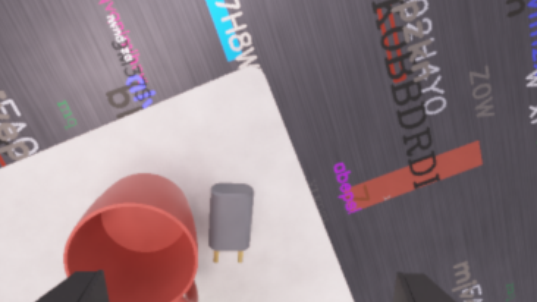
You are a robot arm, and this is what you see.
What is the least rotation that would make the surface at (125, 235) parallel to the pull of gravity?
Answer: 90°
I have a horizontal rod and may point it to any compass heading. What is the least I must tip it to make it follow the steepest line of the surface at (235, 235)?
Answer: 1°
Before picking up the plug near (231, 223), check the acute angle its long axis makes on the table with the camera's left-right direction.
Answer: 85°
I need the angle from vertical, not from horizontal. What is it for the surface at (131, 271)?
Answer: 8°
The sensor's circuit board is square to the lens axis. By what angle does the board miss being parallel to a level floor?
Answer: 20°
